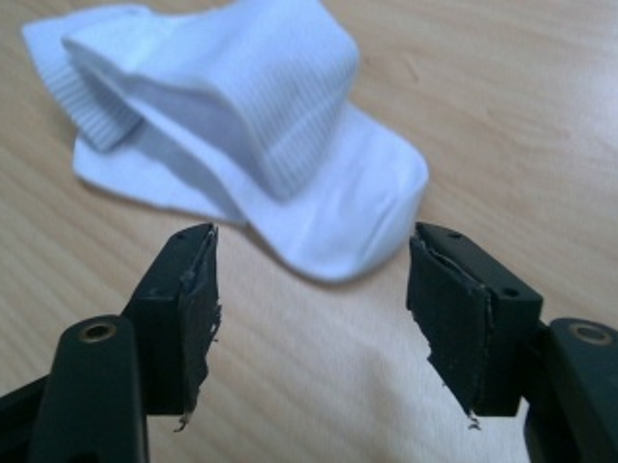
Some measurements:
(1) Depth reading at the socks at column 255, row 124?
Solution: The camera is 163 mm from the socks at column 255, row 124.
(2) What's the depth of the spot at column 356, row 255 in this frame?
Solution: 169 mm, roughly.
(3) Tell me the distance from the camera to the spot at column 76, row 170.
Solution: Its depth is about 197 mm.
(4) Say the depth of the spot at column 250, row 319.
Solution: 165 mm, roughly.
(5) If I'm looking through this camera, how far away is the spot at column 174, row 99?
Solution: About 174 mm.
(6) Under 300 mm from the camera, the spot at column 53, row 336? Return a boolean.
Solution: True
